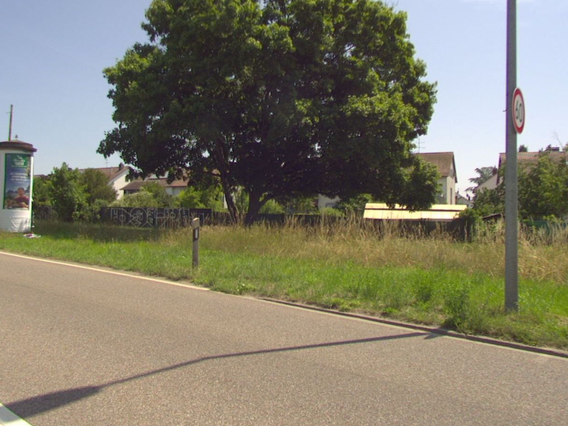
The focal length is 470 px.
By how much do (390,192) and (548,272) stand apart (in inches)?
827

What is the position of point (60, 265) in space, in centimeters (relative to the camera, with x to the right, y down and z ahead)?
(-553, 128, 1129)

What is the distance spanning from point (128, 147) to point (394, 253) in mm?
18829

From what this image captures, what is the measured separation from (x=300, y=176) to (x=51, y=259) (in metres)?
17.0

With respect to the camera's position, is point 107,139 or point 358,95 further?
point 107,139

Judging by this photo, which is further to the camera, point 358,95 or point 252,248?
point 358,95

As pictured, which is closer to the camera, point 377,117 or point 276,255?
point 276,255

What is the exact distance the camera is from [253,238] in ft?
48.9

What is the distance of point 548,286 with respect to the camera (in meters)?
8.62

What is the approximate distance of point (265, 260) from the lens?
11813 millimetres

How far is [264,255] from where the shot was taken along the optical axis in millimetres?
13138

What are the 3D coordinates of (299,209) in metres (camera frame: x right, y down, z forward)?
(1.95, -0.53, 59.41)

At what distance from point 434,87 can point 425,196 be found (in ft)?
19.1

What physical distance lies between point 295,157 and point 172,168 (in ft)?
27.7

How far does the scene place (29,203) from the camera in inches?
803

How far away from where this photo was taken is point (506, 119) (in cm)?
637

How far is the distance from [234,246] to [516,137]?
930 centimetres

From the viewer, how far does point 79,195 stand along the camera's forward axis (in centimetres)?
3805

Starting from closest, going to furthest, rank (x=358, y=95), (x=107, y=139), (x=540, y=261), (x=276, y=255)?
1. (x=540, y=261)
2. (x=276, y=255)
3. (x=358, y=95)
4. (x=107, y=139)

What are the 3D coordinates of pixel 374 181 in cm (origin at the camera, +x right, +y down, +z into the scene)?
(508, -176, 2706)

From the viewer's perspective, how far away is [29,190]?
2002 cm

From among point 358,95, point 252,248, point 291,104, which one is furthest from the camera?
point 358,95

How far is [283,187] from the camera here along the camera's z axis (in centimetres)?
2743
